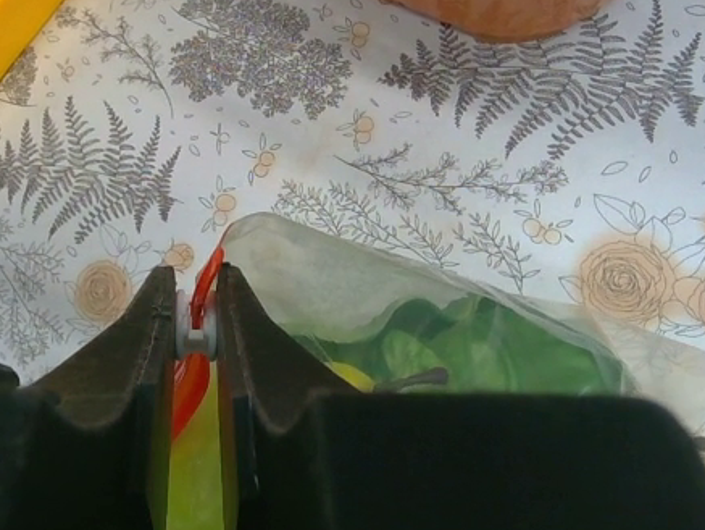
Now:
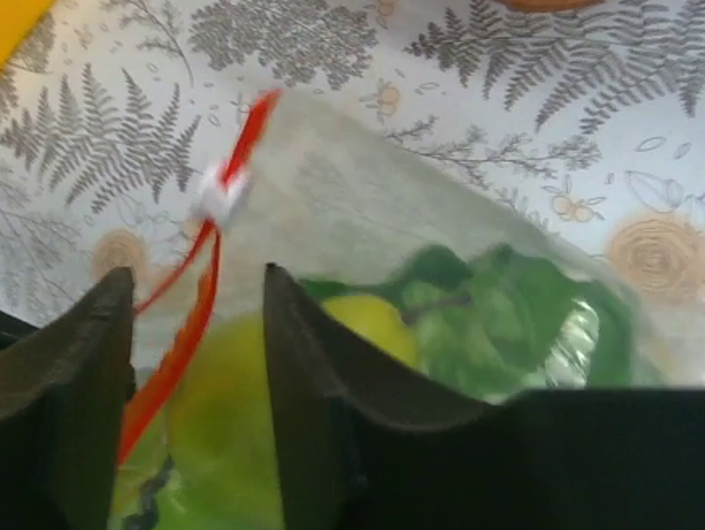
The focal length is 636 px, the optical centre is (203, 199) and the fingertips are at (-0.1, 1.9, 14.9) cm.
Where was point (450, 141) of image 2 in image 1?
[424, 167]
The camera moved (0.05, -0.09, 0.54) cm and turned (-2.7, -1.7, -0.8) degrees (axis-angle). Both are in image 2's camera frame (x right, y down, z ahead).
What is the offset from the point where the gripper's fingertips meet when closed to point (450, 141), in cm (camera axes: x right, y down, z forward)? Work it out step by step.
Same point in image 1: (424, 167)
Lens distortion: small
Corrected for the turn = (424, 167) rotated by (2.7, 1.7, 0.8) degrees = (447, 140)
Disparity in x = 447 - 450 = -3 px, too small to triangulate
Estimated depth ≈ 34.1 cm
Right of the camera = (x - centre x) · depth / focal length = (450 - 203) · 34.1 / 636 = 13.2 cm
Down from the camera = (y - centre y) · depth / focal length = (141 - 199) · 34.1 / 636 = -3.1 cm
From the fingertips = (right, down, depth) - fingertips = (13.2, -3.1, 34.1) - (-0.1, 1.9, 14.9) = (13.3, -5.0, 19.2) cm
Would the fingertips close on that exact spot? no
